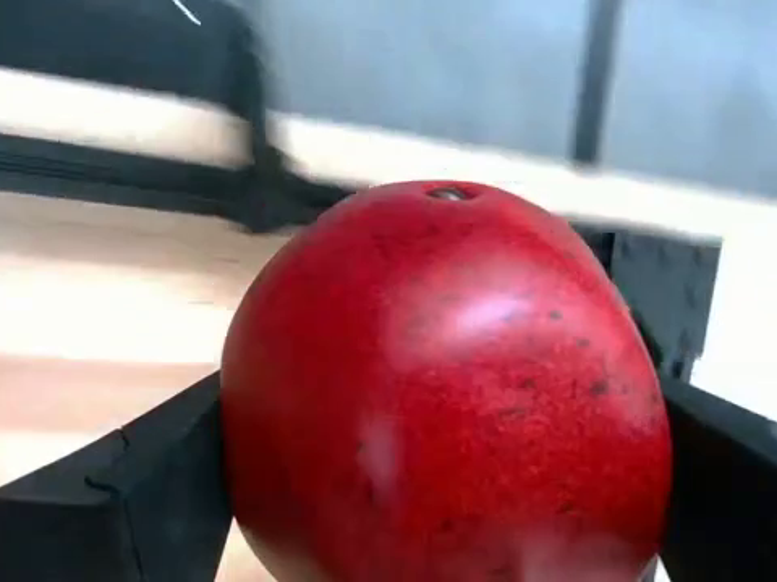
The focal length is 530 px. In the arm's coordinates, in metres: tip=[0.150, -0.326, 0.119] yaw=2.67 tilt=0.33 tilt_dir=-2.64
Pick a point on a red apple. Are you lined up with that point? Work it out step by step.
Red apple: pixel (449, 385)
Spot straight below the gripper: (430, 380)
Gap right in the picture ~ -0.010 m (measured parallel to the ground, though from here the point appears right of the landing spot)
Gap up in the picture ~ 0.012 m
Picture right, in the arm's axes = (cos(yaw), sin(yaw)) = (cos(2.67), sin(2.67)) = (-0.891, 0.454)
Picture up, in the arm's axes = (-sin(yaw), cos(yaw)) = (-0.454, -0.891)
Move = gap right * picture right + gap up * picture up = -0.010 * (-0.891, 0.454) + 0.012 * (-0.454, -0.891) = (0.003, -0.015) m
Target = tip + move = (0.150, -0.326) + (0.003, -0.015) = (0.153, -0.341) m
Length of the move = sqrt(0.003**2 + (-0.015)**2) = 0.015 m
Lined up (within 0.02 m)? 0.015 < 0.02, so yes
